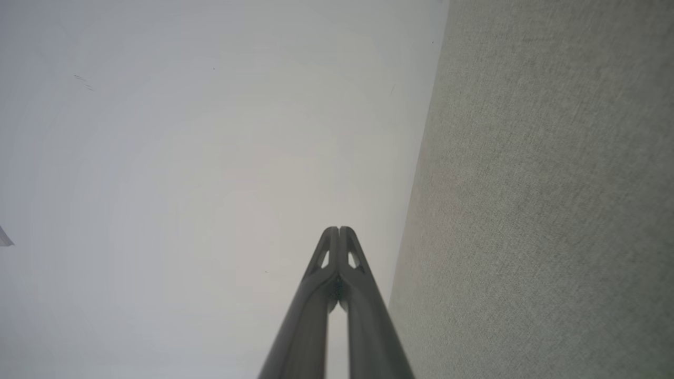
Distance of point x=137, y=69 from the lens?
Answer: 44.9 cm.
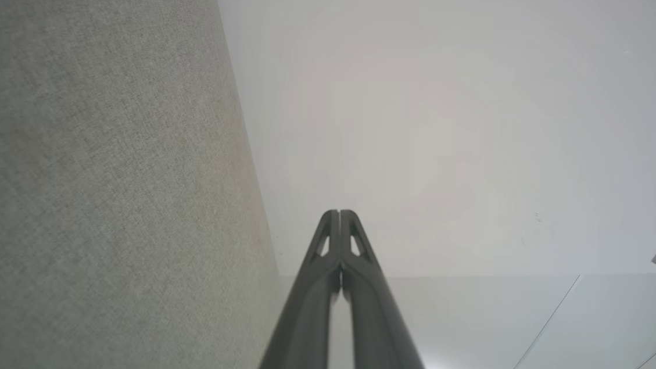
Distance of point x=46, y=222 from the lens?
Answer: 13.1 cm.
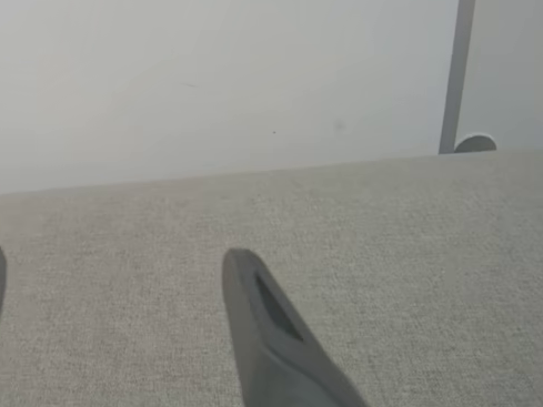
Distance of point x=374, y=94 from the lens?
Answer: 60.0 cm.
